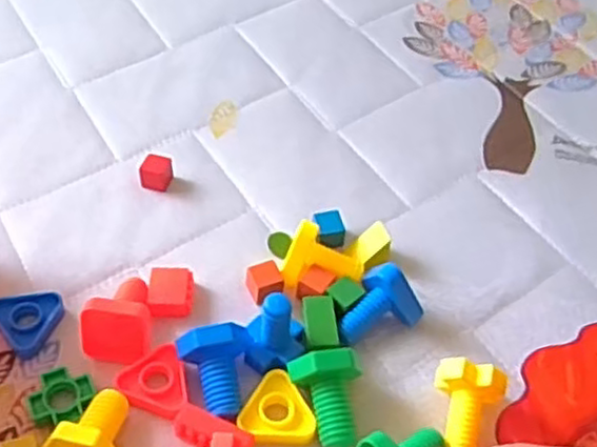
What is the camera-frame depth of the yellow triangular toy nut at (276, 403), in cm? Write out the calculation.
Edge pixels: (236, 421), (316, 421)
Real span parallel to the image plane ≈ 5.0 cm
Span in pixels = 316 − 236 = 80 px
Focal length ≈ 750 px
Depth = focal length × real span / span in pixels = 750 × 5.0 / 80 = 46.9 cm
